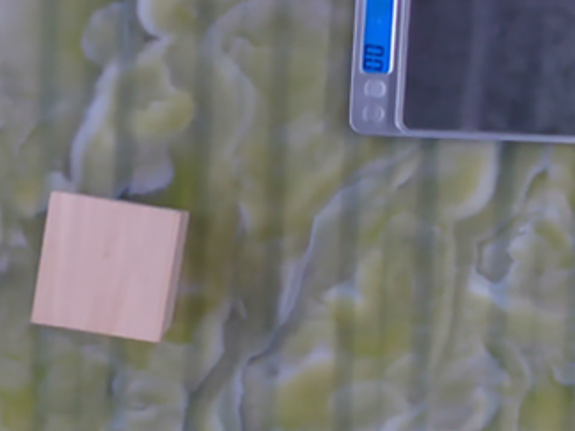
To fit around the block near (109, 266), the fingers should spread 6.2cm.
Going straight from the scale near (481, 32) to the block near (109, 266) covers 21.9cm.
